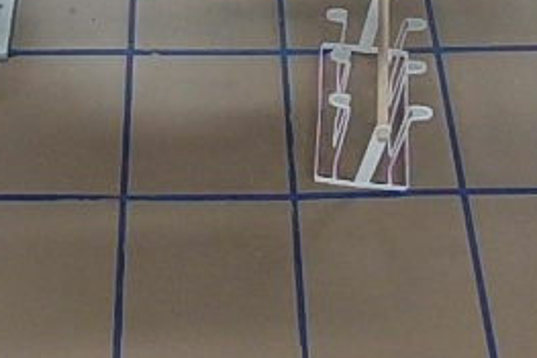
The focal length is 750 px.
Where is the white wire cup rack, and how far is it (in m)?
(364, 115), 1.118 m
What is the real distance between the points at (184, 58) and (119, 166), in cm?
20.5
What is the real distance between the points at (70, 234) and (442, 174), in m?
0.531
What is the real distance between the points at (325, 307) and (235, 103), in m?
0.324
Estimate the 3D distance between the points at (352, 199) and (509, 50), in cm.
36.5
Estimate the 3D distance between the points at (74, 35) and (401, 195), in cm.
55.3
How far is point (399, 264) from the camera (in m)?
1.011
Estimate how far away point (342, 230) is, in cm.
103.3
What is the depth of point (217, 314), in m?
0.982
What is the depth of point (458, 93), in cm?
114.1
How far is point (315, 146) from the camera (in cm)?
109.4
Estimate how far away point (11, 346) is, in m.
0.960
